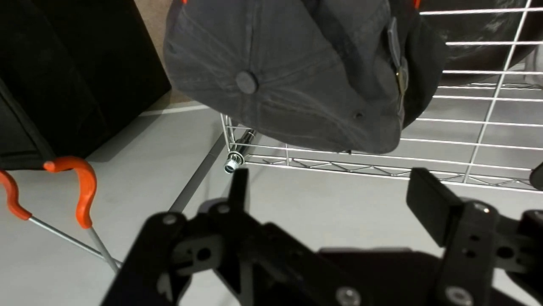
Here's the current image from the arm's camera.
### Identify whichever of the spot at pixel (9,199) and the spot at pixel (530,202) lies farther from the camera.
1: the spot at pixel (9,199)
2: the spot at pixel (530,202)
2: the spot at pixel (530,202)

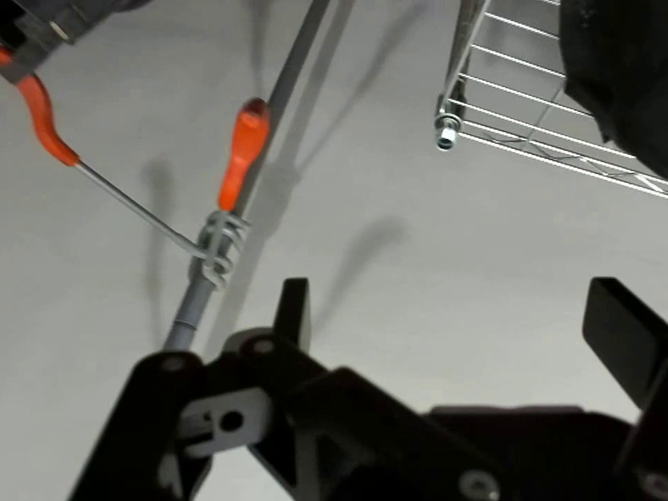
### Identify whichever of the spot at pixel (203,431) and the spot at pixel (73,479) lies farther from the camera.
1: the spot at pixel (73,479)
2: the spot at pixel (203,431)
1: the spot at pixel (73,479)

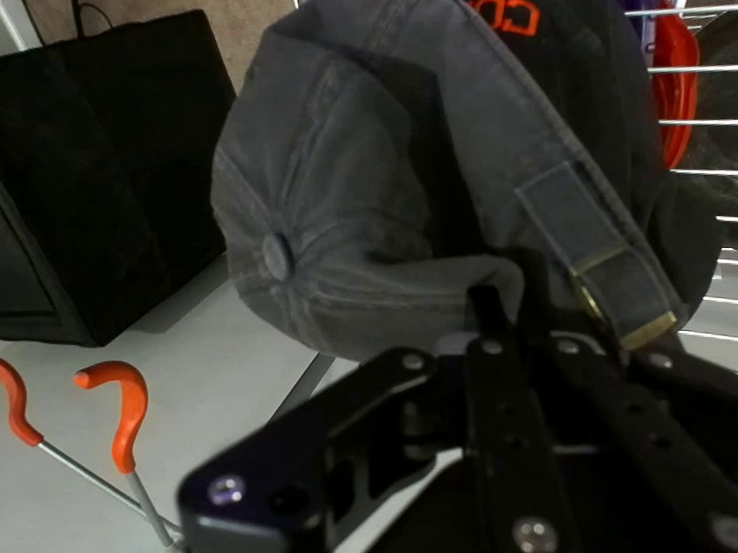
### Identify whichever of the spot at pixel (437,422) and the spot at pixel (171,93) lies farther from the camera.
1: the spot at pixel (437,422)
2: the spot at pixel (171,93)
2: the spot at pixel (171,93)

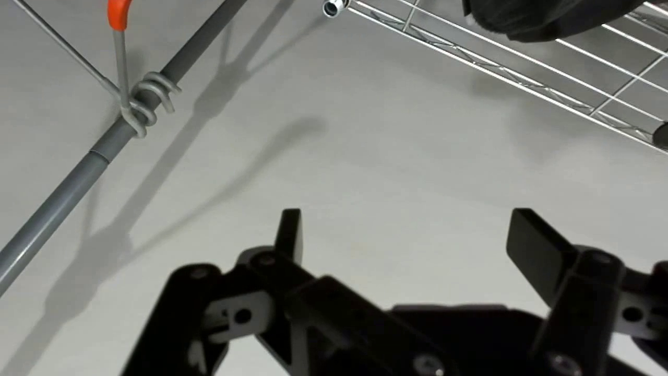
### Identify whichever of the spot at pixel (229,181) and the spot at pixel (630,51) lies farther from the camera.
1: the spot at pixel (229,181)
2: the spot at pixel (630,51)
2: the spot at pixel (630,51)

